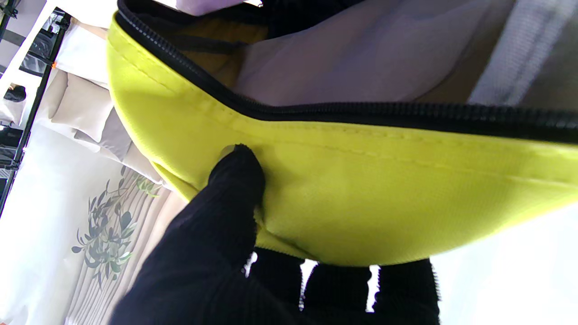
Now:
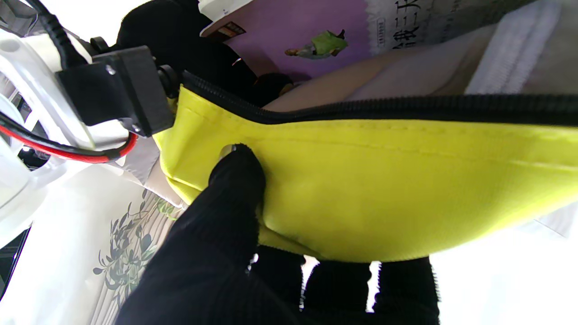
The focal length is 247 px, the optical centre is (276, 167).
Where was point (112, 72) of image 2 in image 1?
out of view
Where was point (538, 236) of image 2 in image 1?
hidden
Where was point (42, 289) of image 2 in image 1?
[19, 269]
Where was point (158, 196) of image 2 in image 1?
[137, 172]
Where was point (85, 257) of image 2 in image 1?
[63, 237]
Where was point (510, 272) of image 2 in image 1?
[487, 245]
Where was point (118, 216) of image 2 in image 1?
[96, 194]
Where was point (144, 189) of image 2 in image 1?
[123, 166]
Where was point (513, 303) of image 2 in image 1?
[488, 274]
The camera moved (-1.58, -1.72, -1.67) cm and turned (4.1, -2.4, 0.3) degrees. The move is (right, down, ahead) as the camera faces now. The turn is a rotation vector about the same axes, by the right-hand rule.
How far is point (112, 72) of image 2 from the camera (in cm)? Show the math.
Same point in image 1: out of view, so can't triangulate
Estimated depth ≈ 10.7 cm
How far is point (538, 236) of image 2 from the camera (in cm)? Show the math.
Same point in image 1: hidden, so can't triangulate
Estimated depth ≈ 43.9 cm
